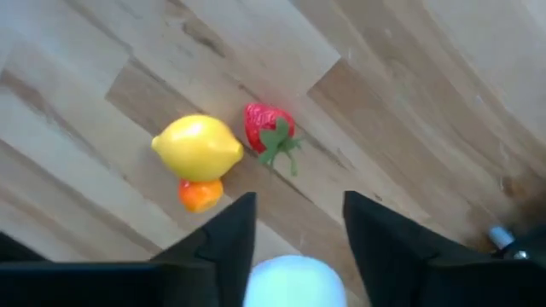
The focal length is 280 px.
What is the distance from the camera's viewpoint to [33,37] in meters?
0.184

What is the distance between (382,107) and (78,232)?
282 mm

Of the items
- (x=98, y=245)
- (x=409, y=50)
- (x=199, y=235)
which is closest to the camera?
(x=199, y=235)

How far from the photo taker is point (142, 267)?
34 mm

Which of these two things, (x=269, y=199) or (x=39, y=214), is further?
(x=39, y=214)

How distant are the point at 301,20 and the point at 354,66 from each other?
43 millimetres

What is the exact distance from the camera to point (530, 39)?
16.0cm

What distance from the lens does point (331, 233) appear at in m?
0.229

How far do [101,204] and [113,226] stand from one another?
24mm

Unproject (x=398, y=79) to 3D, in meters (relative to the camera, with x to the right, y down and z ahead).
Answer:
(0.076, -0.048, 0.175)

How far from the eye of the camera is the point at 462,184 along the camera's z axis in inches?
7.93

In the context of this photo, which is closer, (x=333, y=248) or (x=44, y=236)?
(x=333, y=248)

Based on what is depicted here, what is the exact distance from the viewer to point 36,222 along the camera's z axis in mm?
251

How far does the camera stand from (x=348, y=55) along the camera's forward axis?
0.172 meters

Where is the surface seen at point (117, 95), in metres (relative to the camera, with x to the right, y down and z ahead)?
(-0.115, -0.042, 0.195)

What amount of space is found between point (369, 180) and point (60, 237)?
284 millimetres

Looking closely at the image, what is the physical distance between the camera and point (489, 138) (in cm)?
18.6
